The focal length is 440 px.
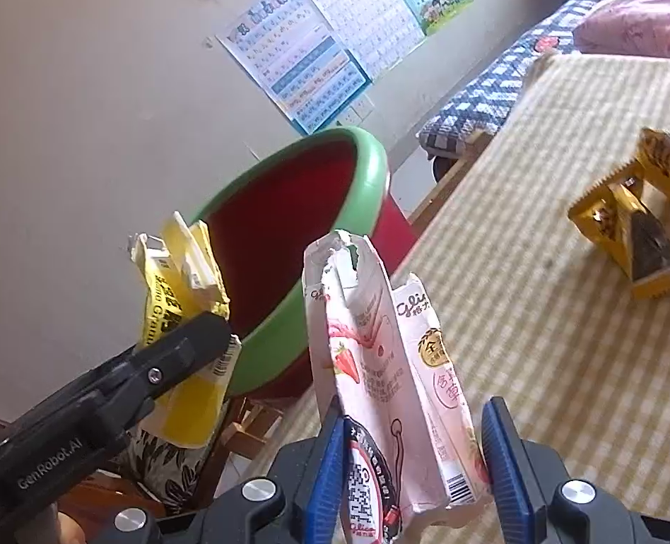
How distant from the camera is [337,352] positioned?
12.3 centimetres

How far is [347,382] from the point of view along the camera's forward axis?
0.117m

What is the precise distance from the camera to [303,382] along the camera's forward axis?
0.286 meters

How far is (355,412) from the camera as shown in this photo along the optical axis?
11.1 centimetres

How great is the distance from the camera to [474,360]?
0.695 feet

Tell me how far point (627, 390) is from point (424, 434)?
11.6 centimetres

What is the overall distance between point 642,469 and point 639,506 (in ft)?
0.053

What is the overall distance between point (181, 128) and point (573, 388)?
156.7 centimetres

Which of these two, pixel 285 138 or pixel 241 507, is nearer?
pixel 241 507

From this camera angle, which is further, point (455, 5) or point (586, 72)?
point (455, 5)

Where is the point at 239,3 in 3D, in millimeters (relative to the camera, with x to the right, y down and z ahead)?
(-400, -1001, 1385)

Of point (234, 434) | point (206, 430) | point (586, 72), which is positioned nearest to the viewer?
point (206, 430)

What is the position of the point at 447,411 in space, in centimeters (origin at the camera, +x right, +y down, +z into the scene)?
(2.9, 3.6, 10.6)

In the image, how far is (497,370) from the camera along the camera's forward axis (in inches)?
7.87

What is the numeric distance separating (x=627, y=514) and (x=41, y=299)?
1.773 meters

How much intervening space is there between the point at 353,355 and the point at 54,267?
164.0cm

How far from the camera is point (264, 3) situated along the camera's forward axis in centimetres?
143.0

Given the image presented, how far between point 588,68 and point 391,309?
12.52 inches

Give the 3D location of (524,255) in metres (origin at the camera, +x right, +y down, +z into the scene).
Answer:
(0.107, -0.011, 0.231)

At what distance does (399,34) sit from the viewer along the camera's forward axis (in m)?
1.744

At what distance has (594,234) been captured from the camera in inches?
7.77

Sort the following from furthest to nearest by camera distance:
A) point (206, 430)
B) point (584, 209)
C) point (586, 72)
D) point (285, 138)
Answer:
point (285, 138), point (586, 72), point (584, 209), point (206, 430)

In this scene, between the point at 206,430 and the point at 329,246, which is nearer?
the point at 329,246
